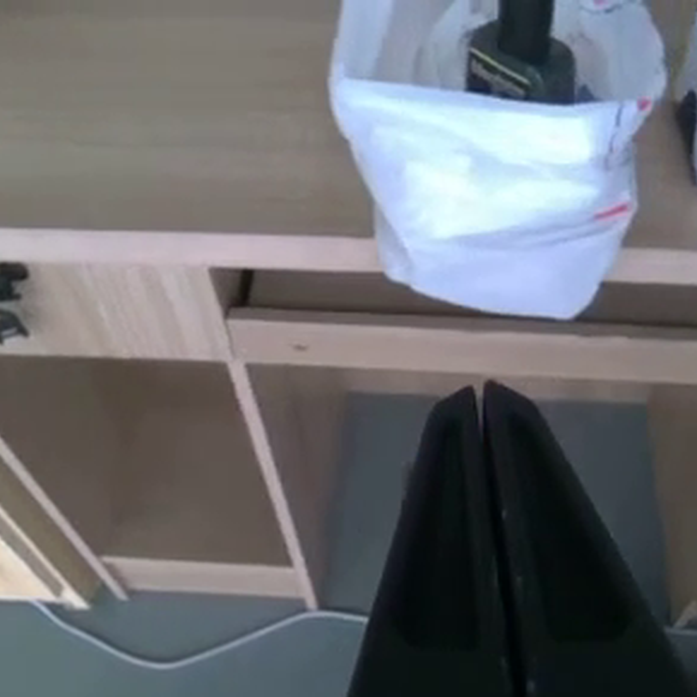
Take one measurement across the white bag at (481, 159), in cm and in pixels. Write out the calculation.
Real span: about 16.1 cm
Opposite edges: (356, 159), (633, 159)
Span in the image = 633 - 356 = 277 px
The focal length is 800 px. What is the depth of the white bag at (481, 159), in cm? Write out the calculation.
Depth = focal length * real span / span in the image = 800 * 16.1 / 277 = 46.5 cm
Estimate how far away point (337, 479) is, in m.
1.28
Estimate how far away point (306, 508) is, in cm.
102.0
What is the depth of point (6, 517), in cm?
91.7
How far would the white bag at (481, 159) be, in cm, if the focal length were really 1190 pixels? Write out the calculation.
Depth = focal length * real span / span in the image = 1190 * 16.1 / 277 = 69.2 cm
